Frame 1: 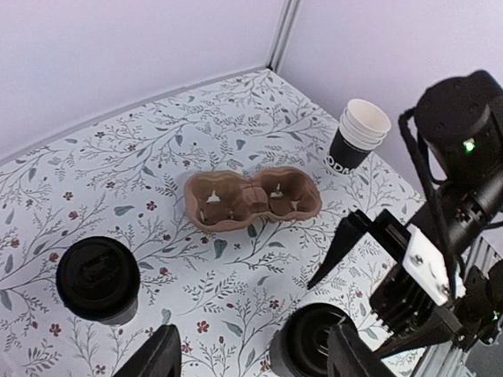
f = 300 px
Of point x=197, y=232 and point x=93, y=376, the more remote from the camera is point x=197, y=232.
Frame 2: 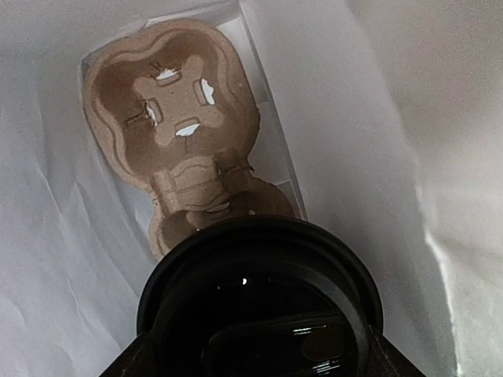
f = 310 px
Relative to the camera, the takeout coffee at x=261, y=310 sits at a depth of 85 mm.
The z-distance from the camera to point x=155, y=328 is 85 mm.
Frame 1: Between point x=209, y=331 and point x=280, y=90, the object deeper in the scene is point x=280, y=90.
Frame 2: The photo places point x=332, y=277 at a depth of 86 mm.
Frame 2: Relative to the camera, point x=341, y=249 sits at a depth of 95 mm.
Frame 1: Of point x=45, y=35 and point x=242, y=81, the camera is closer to point x=45, y=35.
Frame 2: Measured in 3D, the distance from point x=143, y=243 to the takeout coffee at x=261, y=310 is 182 mm.
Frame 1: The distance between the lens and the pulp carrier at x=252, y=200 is 446 mm.
